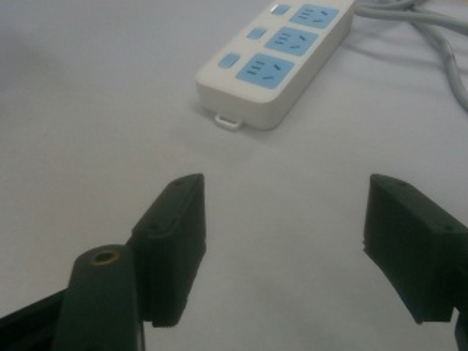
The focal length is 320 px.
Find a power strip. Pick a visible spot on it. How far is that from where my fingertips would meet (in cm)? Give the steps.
Where the fingertips would meet: at (283, 193), depth ≈ 11.2 cm
Power strip: at (277, 60), depth ≈ 24.4 cm
Forward = object depth - fingertip depth = 24.4 - 11.2 = 13.2 cm
Right of the fingertips ≈ 0.6 cm
Down from the fingertips ≈ -9.4 cm
Straight-line distance = sqrt(forward^2 + right^2 + down^2) = sqrt(13.2^2 + 0.6^2 + (-9.4)^2) = 16.2 cm
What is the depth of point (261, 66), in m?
0.24
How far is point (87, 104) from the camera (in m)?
0.28
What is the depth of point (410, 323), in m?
0.16
